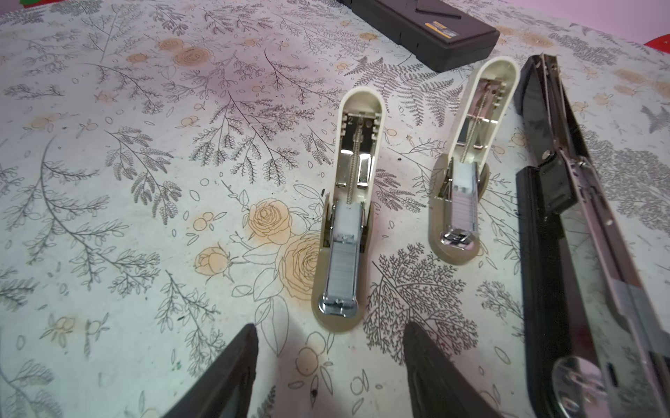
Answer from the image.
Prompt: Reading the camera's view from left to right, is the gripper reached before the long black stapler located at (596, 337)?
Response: yes

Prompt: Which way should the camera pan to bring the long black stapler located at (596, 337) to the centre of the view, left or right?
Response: right

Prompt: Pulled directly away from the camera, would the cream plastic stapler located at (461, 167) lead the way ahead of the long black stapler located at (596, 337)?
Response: yes

